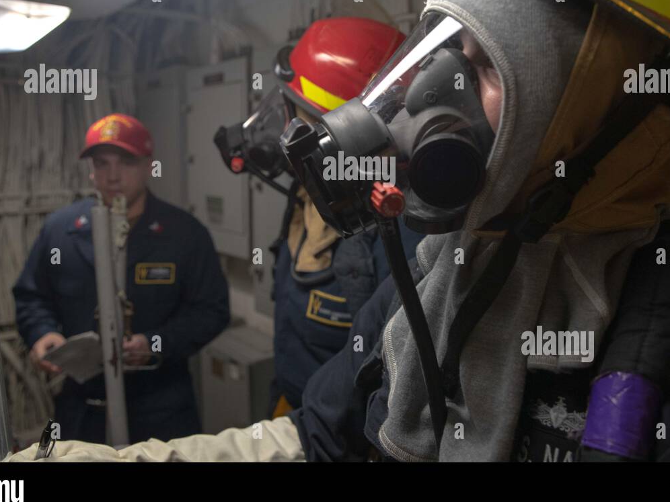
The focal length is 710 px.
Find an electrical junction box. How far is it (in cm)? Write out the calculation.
Location: (206, 159)
Edge pixels: (213, 65), (224, 254)
Size in the image = sqrt((224 - 213)^2 + (254 - 65)^2) = 189 px
True size: about 80.0 cm
Depth = focal length * true size / size in the image = 710 * 80.0 / 189 = 300.5 cm
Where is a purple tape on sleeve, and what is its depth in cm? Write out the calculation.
Location: (621, 414)
Edge pixels: (616, 454), (629, 373)
Size in the image = sqrt((629 - 616)^2 + (454 - 373)^2) = 82 px
True size: about 9.3 cm
Depth = focal length * true size / size in the image = 710 * 9.3 / 82 = 80.5 cm
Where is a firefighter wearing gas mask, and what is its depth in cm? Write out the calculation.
Location: (306, 234)
Edge pixels: (295, 406), (320, 21)
Size in the image = sqrt((320 - 295)^2 + (406 - 21)^2) = 386 px
True size: about 89.0 cm
Depth = focal length * true size / size in the image = 710 * 89.0 / 386 = 163.7 cm
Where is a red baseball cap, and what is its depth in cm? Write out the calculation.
Location: (119, 135)
Edge pixels: (87, 133), (152, 138)
Size in the image = sqrt((152 - 87)^2 + (138 - 133)^2) = 65 px
True size: about 19.7 cm
Depth = focal length * true size / size in the image = 710 * 19.7 / 65 = 215.2 cm
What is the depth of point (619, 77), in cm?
86.9
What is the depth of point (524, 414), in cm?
91.1
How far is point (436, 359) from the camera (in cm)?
93.5
